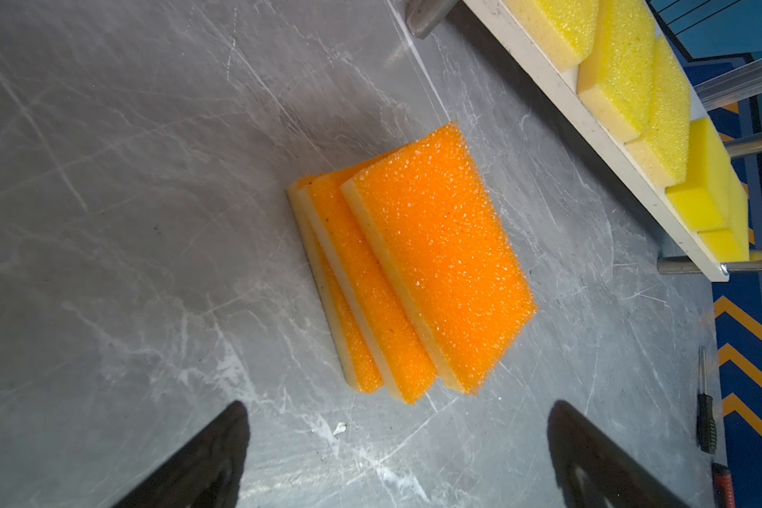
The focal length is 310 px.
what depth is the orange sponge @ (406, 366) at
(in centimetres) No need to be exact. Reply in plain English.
Along the camera's viewing axis, the orange sponge @ (406, 366) is 16 centimetres out.
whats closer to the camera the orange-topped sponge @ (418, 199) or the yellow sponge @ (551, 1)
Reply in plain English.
Comparing the orange-topped sponge @ (418, 199) with the yellow sponge @ (551, 1), the nearer to the camera is the orange-topped sponge.
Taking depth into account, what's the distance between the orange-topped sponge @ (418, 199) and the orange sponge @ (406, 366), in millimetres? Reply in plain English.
The real-world distance between the orange-topped sponge @ (418, 199) and the orange sponge @ (406, 366) is approximately 80 millimetres.
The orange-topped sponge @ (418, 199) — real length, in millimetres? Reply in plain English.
End to end, the orange-topped sponge @ (418, 199) spans about 113 millimetres.
